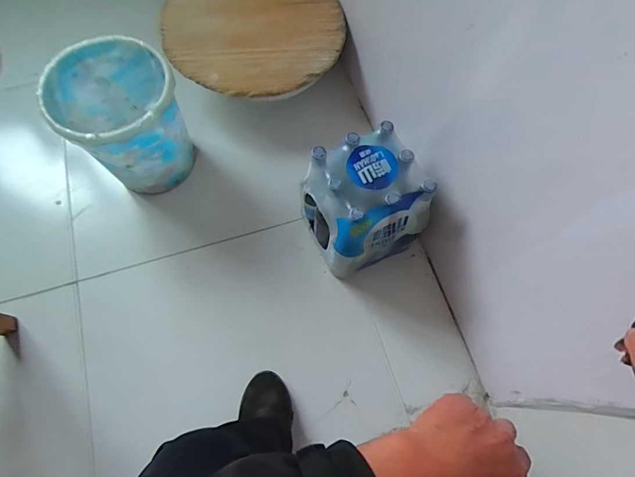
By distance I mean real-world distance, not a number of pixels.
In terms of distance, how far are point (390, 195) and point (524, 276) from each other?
545 mm

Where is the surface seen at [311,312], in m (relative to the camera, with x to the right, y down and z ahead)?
(-0.013, 0.169, 0.887)

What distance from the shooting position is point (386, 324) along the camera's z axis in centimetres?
86.1

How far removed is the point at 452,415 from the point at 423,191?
0.42 m

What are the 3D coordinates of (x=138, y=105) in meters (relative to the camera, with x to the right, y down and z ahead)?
(-0.420, -0.311, 0.907)

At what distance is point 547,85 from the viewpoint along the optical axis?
91.7 cm

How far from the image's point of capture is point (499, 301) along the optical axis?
1015 mm

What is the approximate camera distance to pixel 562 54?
0.89 meters

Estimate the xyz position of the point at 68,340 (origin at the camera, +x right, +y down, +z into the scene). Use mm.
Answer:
(-497, 204, 772)

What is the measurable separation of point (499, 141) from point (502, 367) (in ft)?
1.90

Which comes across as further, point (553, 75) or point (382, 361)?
point (553, 75)

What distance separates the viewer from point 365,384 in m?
0.80

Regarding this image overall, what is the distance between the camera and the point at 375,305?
0.88 metres

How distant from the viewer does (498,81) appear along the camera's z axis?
0.95 metres

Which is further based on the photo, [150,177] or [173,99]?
[150,177]

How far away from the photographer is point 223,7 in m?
0.94

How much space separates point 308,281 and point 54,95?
62.5 centimetres

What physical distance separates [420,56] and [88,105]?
30.45 inches

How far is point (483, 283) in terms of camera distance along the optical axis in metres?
1.02

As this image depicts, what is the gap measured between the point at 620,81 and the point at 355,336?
2.643 feet

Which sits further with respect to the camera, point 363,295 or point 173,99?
point 363,295
